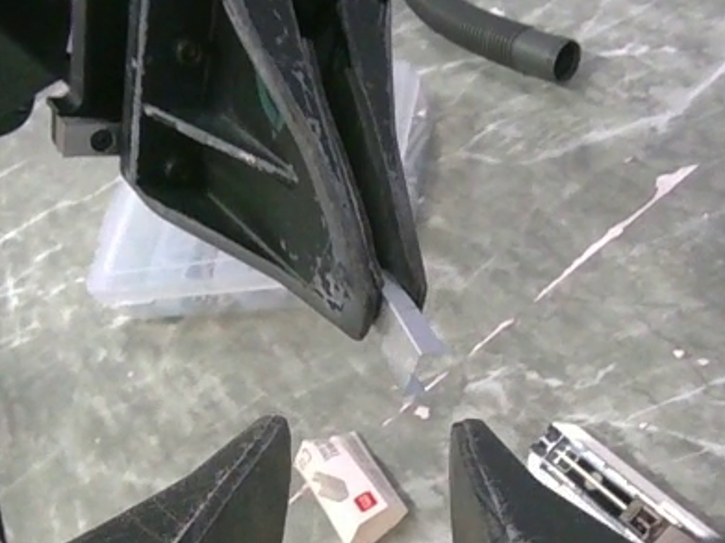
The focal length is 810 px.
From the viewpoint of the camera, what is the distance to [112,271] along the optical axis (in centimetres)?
48.6

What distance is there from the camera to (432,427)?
1.248ft

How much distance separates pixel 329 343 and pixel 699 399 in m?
0.195

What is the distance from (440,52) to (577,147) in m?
0.132

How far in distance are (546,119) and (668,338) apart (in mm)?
152

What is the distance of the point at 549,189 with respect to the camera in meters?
0.418

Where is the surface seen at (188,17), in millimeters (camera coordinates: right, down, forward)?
(-40, -59, 194)

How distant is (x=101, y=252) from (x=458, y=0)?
10.46 inches

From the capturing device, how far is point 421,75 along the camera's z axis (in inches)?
20.11

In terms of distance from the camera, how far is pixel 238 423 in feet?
1.446

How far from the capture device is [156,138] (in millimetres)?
204

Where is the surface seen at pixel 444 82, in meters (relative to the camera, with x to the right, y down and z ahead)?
(0.050, -0.114, 0.497)

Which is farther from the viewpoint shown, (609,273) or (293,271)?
(609,273)

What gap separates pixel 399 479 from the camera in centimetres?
37.5

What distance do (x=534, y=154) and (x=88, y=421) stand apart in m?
0.314

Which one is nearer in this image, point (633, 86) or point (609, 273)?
point (609, 273)

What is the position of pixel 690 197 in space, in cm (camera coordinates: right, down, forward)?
(15.5, -3.5, 37.5)

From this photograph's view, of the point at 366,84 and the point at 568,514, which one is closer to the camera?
the point at 568,514

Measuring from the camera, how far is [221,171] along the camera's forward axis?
20.5cm

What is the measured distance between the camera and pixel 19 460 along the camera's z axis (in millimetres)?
516

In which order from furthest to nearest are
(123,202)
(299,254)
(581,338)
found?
(123,202) → (581,338) → (299,254)

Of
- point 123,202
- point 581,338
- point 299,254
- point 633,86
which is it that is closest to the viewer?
point 299,254

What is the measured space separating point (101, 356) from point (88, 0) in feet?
1.193
